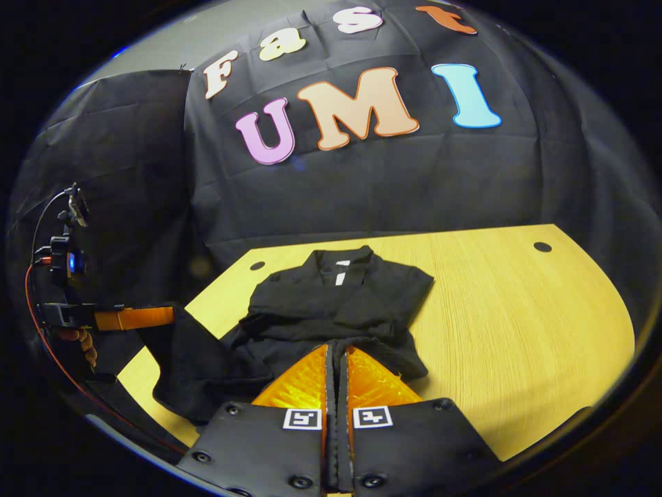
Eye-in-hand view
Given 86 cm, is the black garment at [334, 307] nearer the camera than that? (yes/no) Yes
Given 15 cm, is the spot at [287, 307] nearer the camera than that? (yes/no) No
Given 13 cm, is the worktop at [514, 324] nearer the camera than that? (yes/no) No
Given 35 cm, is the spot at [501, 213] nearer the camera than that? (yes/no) No
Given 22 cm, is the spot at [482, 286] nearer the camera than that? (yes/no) No
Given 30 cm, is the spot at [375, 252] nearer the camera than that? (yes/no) No
